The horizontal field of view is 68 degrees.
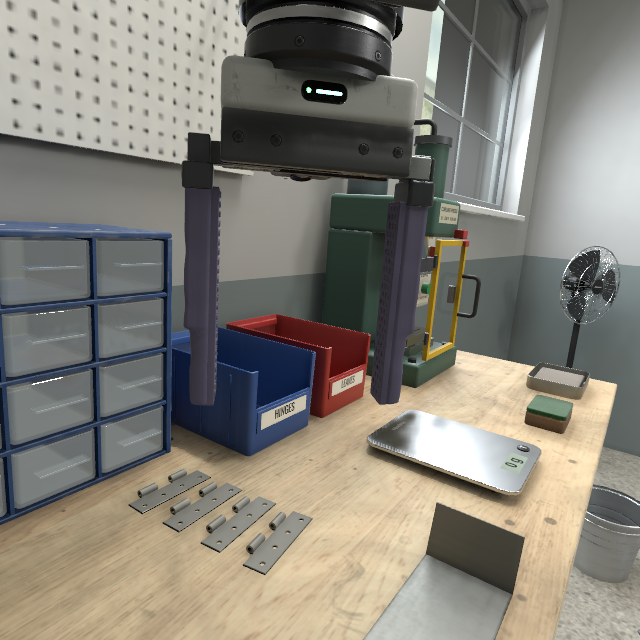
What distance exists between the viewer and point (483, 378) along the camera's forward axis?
3.594 feet

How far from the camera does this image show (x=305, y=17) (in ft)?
0.58

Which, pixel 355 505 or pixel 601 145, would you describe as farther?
pixel 601 145

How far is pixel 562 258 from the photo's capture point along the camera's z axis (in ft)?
9.53

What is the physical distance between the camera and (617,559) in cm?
172.3

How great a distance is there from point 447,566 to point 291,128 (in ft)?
1.47

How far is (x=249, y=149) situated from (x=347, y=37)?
55mm

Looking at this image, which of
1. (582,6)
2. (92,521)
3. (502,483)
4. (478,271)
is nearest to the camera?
(92,521)

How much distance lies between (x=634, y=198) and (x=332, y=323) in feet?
7.87

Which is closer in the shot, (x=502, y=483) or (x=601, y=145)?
(x=502, y=483)

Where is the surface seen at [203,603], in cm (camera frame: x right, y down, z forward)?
(-10.0, 24.4, 41.1)

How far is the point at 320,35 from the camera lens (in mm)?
177

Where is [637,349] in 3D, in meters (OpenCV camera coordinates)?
(1.825, 0.170, 2.747)

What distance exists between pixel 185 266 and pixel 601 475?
9.667 ft

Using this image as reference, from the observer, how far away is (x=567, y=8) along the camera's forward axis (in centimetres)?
272.5

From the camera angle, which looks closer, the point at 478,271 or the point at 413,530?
the point at 413,530

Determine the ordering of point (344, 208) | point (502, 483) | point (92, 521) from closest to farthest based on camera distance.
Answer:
point (92, 521)
point (502, 483)
point (344, 208)

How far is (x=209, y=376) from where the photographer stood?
0.726ft

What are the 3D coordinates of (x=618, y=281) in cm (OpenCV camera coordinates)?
(161.3, -20.8, 258.3)

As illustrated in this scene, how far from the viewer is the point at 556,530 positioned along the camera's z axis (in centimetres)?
54.9

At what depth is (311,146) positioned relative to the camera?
197 millimetres

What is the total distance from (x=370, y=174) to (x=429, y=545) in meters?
0.42

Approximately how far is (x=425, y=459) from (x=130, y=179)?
1.946 ft
